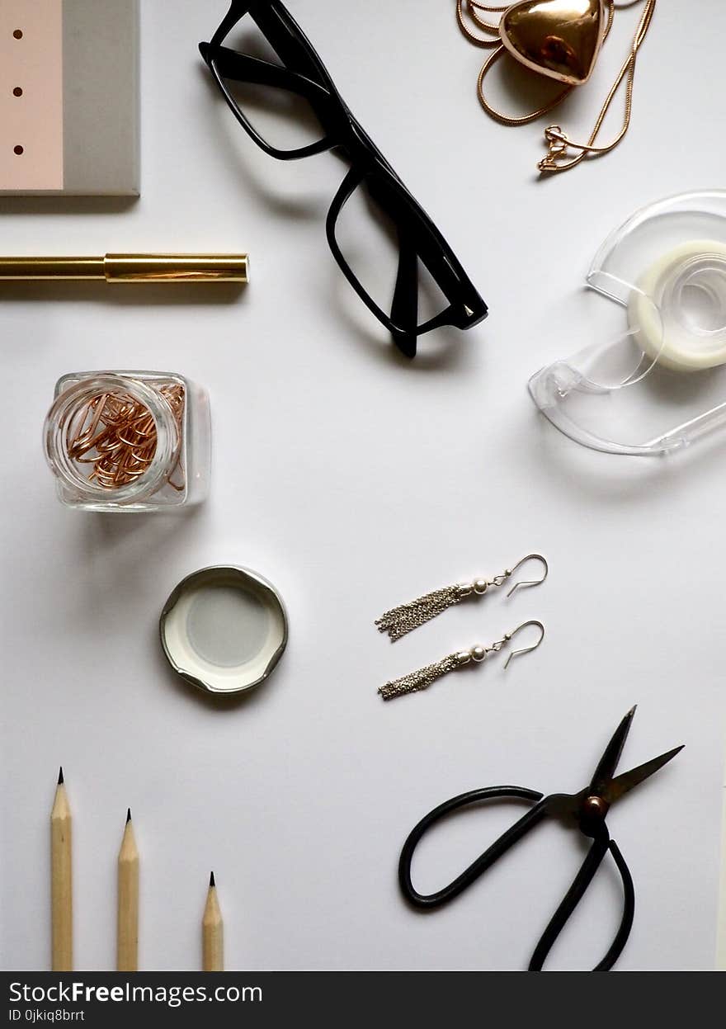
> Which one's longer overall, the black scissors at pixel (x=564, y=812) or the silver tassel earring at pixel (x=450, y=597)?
The black scissors
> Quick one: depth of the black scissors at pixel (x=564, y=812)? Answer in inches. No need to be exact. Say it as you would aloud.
Seventeen inches
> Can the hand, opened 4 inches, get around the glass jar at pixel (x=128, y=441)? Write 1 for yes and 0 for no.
1
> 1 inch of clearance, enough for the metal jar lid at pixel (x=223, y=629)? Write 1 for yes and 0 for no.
0
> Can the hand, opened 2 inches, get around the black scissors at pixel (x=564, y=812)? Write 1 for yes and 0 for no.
0
